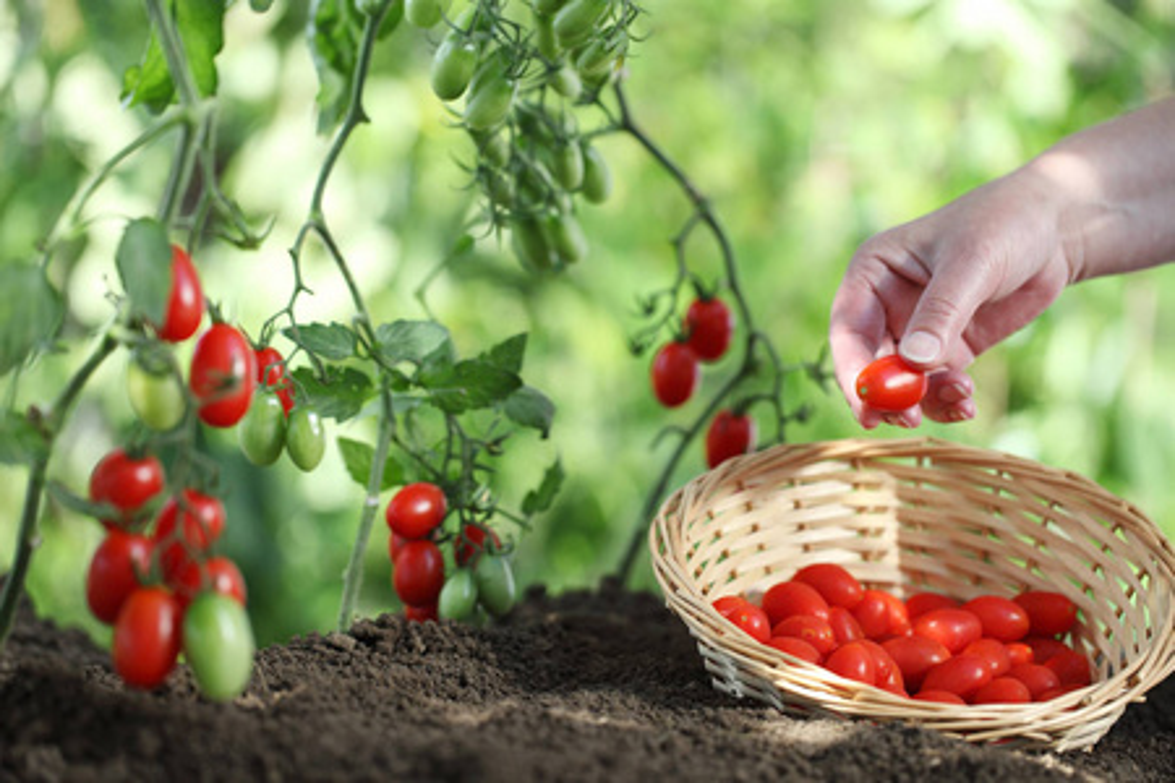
real-world larger the tomato cluster at (920, 638)/the green tomato at (218, 645) - The tomato cluster
the green tomato at (218, 645) width (real) - 0.025 m
the red tomato at (223, 377)_width - 0.025 m
the red tomato at (223, 377) overall length - 0.039 m
